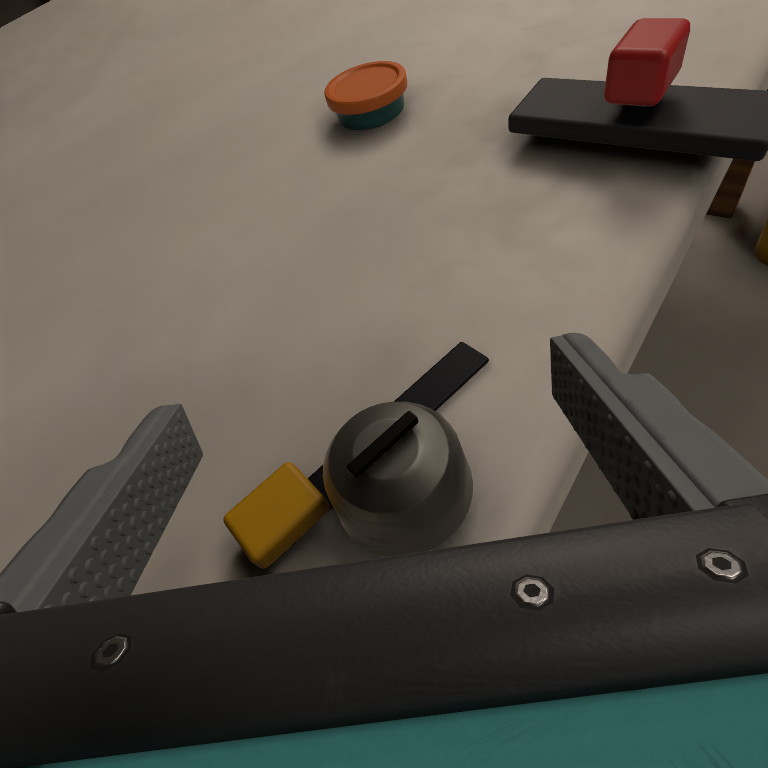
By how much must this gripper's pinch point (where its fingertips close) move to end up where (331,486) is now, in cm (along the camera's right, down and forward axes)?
(-1.3, 3.2, 2.4)

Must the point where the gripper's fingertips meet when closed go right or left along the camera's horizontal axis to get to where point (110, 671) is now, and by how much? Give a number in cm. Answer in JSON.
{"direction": "left", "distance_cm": 2.6}

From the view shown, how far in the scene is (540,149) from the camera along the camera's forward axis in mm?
321

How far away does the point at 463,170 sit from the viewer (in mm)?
326

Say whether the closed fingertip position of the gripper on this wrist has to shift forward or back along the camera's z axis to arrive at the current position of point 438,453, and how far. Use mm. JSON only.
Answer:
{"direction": "forward", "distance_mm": 19}

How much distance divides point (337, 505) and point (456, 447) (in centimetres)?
4.7

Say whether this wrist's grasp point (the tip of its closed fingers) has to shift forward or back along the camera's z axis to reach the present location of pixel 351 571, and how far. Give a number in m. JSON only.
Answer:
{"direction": "back", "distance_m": 0.089}

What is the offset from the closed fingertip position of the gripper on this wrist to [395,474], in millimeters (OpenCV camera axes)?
(9, 26, 15)

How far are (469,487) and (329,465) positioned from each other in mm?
53

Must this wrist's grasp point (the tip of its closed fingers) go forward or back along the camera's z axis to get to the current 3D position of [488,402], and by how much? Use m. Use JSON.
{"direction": "forward", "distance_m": 0.067}

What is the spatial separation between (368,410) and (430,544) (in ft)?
0.18

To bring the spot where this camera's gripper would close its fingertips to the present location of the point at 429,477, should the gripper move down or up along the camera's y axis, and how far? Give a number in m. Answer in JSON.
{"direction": "down", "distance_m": 0.027}

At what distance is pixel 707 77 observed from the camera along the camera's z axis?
1.075ft

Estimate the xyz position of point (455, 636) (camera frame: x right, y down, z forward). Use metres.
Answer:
(0.008, 0.027, 0.053)

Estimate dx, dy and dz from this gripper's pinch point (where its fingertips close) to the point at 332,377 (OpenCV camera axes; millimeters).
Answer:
(-20, -8, 95)

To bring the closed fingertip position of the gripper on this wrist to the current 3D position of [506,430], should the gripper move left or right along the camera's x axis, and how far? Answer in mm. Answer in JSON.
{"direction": "right", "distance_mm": 57}

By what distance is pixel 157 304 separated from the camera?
31.3 cm

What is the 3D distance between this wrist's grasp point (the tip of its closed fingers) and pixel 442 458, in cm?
3.7

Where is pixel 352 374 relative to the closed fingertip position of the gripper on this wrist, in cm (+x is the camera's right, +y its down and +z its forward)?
(-1.0, -0.9, 9.3)

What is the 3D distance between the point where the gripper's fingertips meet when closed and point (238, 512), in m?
0.08
